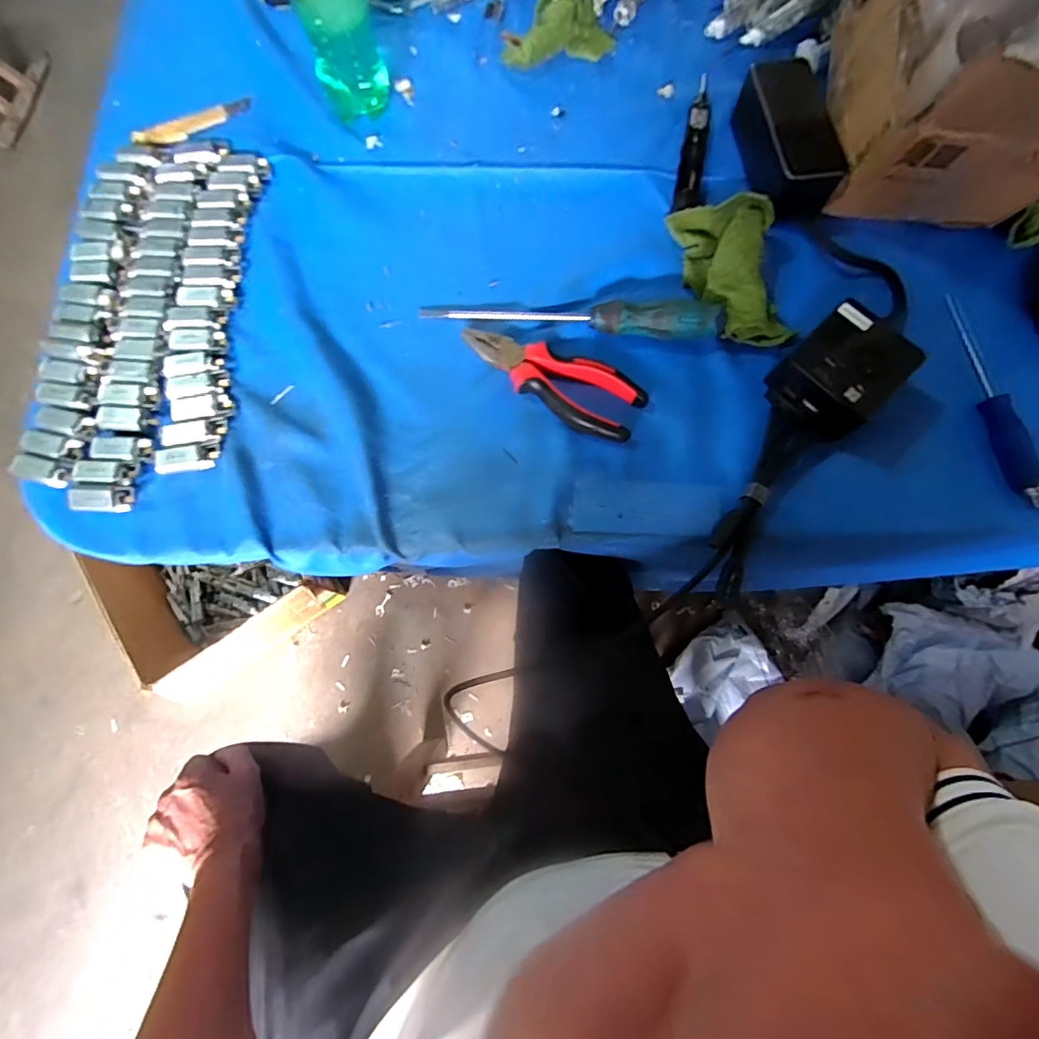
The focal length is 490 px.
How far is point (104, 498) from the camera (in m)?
0.371
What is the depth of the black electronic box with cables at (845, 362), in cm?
38.2
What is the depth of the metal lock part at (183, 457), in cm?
38.6
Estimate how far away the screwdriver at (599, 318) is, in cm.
40.4
